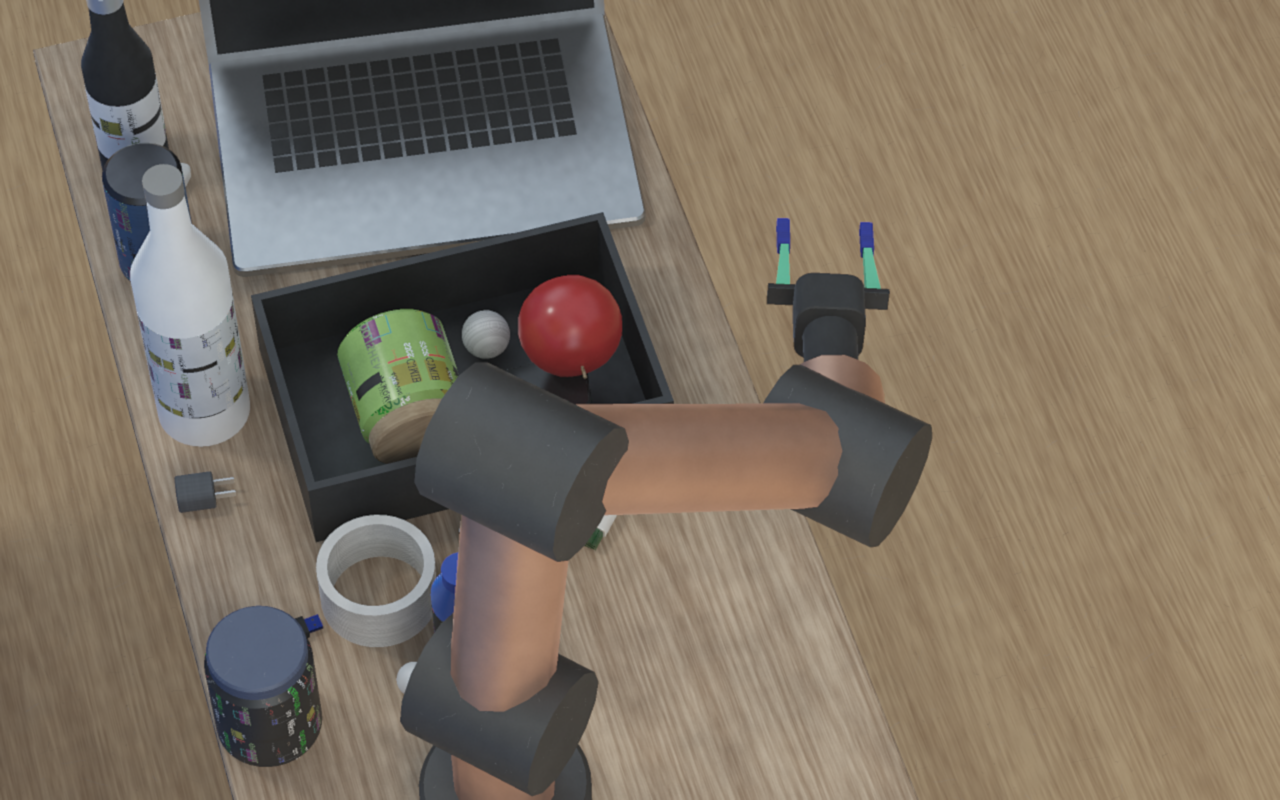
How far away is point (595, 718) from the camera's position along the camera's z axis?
104.42 inches

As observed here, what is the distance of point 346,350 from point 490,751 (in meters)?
0.434

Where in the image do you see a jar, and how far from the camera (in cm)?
[396, 379], 269.7 cm

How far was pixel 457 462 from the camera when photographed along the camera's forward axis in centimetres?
226.0

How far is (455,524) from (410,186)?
342 mm

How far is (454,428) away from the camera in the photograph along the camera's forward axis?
7.413ft

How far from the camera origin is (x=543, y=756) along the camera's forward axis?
2.444m

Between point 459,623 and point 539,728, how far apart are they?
9.8 cm

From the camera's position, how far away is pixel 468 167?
2.951m

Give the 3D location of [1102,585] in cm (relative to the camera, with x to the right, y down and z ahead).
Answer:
(48.9, 19.6, 361.3)

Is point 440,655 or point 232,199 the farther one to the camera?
point 232,199

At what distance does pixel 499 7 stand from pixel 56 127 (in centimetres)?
40.3

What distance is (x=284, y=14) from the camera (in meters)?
2.991

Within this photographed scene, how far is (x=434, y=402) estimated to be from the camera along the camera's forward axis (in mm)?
2694

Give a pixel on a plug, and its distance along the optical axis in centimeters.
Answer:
(199,491), 274.4 centimeters

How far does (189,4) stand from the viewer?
408.0cm

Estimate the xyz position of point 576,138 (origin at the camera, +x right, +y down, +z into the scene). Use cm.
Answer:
(-5.5, -22.7, 296.9)

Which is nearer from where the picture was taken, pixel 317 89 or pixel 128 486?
pixel 317 89

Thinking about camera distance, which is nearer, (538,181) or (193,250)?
(193,250)
